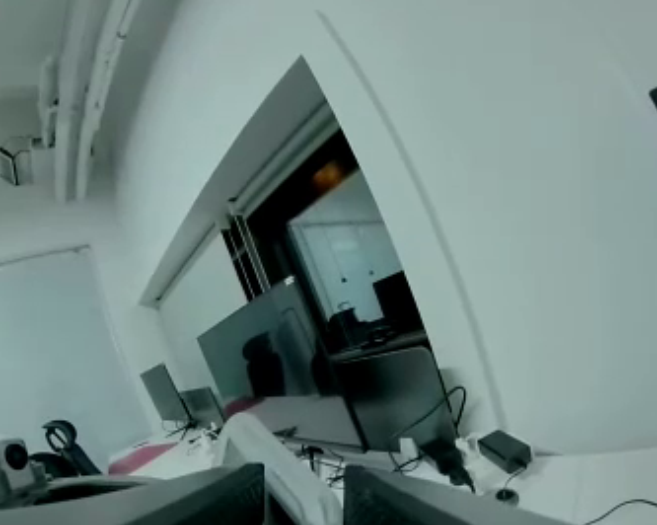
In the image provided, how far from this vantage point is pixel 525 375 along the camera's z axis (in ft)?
1.61

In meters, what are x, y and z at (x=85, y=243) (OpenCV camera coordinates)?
(-1.908, -0.237, 1.991)

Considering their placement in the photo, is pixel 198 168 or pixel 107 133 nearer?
pixel 198 168

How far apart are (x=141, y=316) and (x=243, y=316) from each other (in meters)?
1.92

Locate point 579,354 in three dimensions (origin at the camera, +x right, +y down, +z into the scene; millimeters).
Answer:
(447, 138, 429)

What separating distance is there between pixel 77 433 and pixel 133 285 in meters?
1.20

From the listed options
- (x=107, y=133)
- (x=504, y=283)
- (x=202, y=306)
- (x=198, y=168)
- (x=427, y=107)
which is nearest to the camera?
(x=504, y=283)

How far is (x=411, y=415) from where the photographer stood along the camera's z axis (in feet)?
1.81

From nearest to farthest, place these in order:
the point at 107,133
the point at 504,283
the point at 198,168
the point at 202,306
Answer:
the point at 504,283 < the point at 198,168 < the point at 202,306 < the point at 107,133

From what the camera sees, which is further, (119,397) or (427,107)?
(119,397)

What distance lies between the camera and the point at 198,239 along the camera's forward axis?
60.14 inches

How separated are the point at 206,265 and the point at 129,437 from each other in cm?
148.9

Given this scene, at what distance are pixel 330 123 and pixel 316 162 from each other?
145mm

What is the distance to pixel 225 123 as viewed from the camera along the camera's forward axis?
99.6 cm

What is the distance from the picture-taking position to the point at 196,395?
55.23 inches

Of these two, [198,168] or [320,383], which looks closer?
[320,383]

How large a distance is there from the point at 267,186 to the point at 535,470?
1198 mm

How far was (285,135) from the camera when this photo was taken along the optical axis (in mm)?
1032

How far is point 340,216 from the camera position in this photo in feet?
3.38

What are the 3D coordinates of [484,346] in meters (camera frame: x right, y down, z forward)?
(0.313, 0.155, 0.544)

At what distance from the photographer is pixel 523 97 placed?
463mm

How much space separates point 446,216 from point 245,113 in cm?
71.0

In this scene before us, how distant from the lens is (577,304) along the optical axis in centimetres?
43.4
